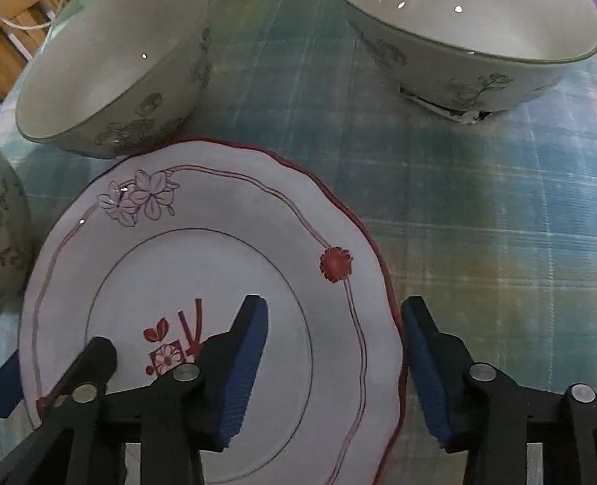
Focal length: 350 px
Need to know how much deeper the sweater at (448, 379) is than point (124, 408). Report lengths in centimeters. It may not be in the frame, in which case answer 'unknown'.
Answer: unknown
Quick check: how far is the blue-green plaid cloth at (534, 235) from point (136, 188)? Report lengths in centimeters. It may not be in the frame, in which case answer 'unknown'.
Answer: 18.2
